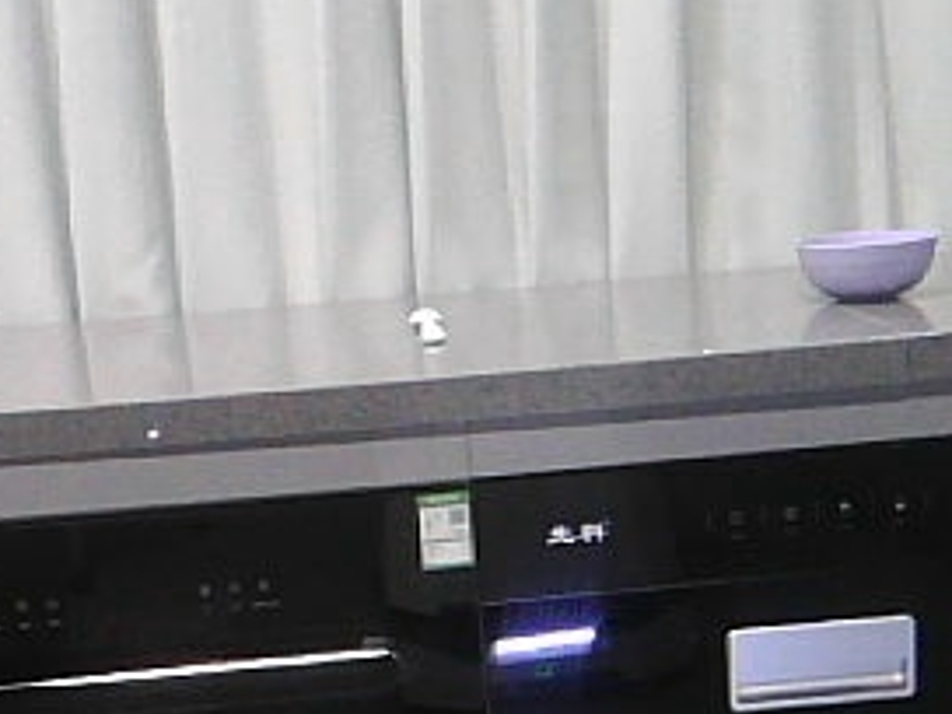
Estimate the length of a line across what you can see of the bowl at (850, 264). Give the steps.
Real size: about 11.4 cm
Opposite edges: (803, 264), (929, 264)
Size in pixels = 929 - 803 = 126 px
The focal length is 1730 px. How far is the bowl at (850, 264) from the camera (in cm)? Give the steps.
Distance from the camera = focal length * real size / size in pixels = 1730 * 11.4 / 126 = 156.5 cm
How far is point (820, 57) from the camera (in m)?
1.976
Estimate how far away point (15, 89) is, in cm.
193.5
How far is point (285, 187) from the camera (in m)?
2.001
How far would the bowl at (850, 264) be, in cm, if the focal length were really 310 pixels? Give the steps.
Distance from the camera = focal length * real size / size in pixels = 310 * 11.4 / 126 = 28.0 cm
